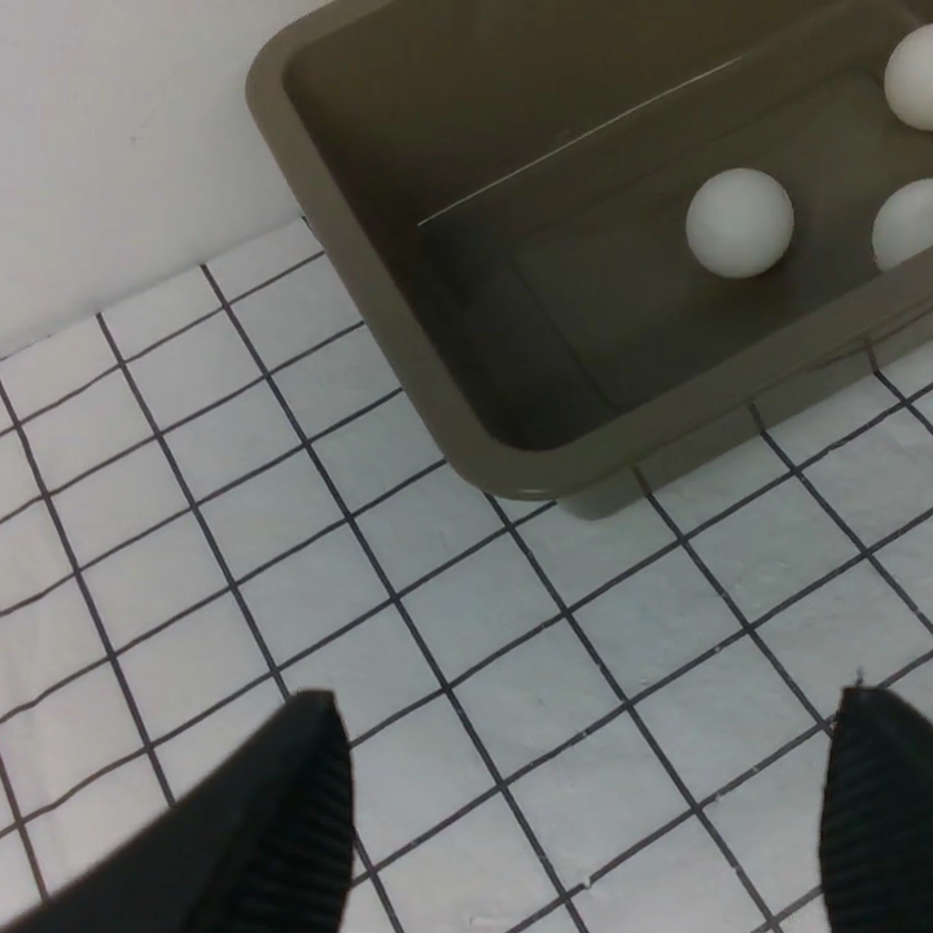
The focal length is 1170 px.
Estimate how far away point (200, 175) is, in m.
0.46
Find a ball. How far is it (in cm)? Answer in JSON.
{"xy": [743, 205], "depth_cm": 42.5}
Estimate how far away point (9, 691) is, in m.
0.40
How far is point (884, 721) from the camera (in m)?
0.10
